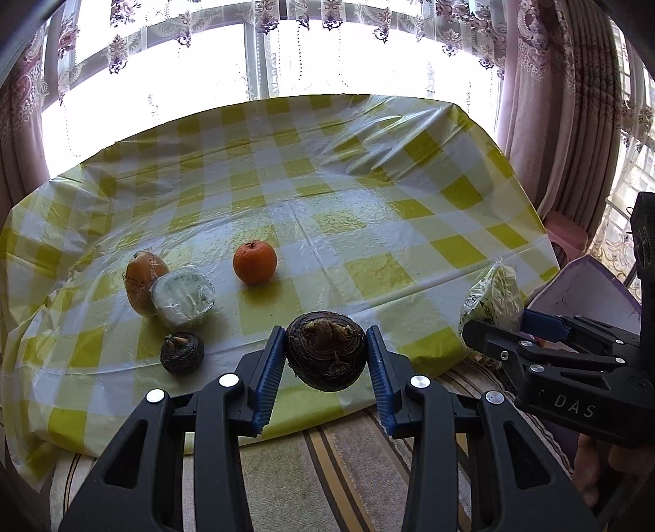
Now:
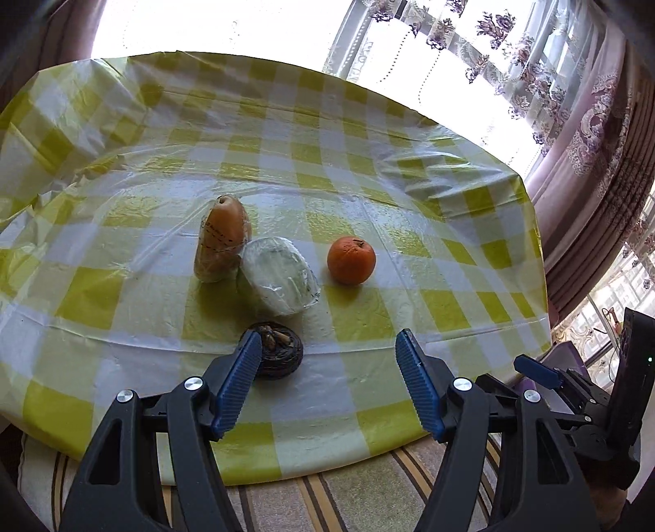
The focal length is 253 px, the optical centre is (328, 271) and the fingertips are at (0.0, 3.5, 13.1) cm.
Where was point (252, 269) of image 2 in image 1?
[159, 297]
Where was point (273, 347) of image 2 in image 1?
[173, 349]
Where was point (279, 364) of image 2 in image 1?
[178, 360]
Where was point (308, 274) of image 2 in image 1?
[205, 287]
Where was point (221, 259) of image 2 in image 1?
[141, 297]
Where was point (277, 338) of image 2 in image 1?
[176, 342]
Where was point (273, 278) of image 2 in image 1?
[174, 298]
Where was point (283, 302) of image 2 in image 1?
[180, 314]
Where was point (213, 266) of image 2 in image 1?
[141, 304]
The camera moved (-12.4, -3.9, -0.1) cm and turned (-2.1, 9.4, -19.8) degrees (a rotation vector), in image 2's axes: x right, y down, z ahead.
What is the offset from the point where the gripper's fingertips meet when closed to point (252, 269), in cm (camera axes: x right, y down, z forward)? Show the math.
Same point in image 1: (159, 297)
Lens distortion: too large to triangulate
Depth by eye ≈ 15.9 cm
Right of the camera = (x − centre x) × depth / focal length = (252 − 328) × 15.9 / 253 = -4.8 cm
Down from the camera = (y − centre y) × depth / focal length = (269 − 271) × 15.9 / 253 = -0.1 cm
From the fingertips = (right, down, depth) − fingertips = (-4.8, -0.1, 15.9) − (0.0, 3.5, 13.1) = (-4.8, -3.6, 2.8) cm
Between the fingers? no
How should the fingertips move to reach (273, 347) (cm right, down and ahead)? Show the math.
Same point in image 1: (173, 349)
Lens distortion: too large to triangulate
Depth by eye ≈ 14.3 cm
Right of the camera ≈ -3.3 cm
Down from the camera ≈ 4.5 cm
From the fingertips = (right, down, depth) − fingertips = (-3.3, 4.5, 14.3) − (0.0, 3.5, 13.1) = (-3.3, 1.0, 1.2) cm
Between the fingers? maybe
